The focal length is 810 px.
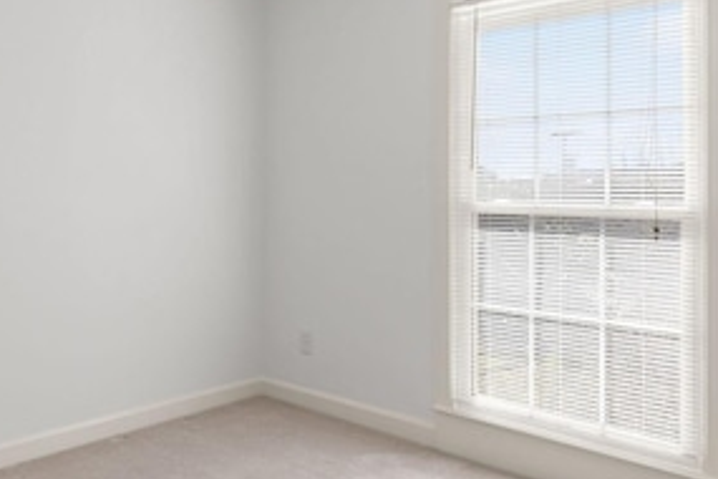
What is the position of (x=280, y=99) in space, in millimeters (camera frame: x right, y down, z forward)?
(-438, -770, 4357)

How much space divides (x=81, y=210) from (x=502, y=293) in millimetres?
1906

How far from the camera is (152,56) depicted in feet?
12.6

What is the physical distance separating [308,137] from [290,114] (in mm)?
184

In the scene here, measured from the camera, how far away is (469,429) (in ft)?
12.1

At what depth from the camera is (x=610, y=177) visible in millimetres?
3284

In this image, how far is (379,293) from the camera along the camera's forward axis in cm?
398

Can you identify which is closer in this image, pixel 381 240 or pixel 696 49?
pixel 696 49

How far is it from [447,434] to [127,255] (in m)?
1.69

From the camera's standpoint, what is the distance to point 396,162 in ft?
12.7

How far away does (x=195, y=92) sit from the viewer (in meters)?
4.06

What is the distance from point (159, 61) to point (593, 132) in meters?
2.03

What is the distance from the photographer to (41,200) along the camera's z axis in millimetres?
3384

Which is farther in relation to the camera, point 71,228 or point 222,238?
point 222,238

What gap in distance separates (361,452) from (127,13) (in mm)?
2318

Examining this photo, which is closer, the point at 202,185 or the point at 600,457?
the point at 600,457

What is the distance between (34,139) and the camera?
10.9 feet

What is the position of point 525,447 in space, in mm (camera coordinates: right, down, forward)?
(662, 848, 3520)

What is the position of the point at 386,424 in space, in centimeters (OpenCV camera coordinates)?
(11, 88, 399)

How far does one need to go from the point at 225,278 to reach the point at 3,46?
1700 mm

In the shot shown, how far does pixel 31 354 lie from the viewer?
339 centimetres
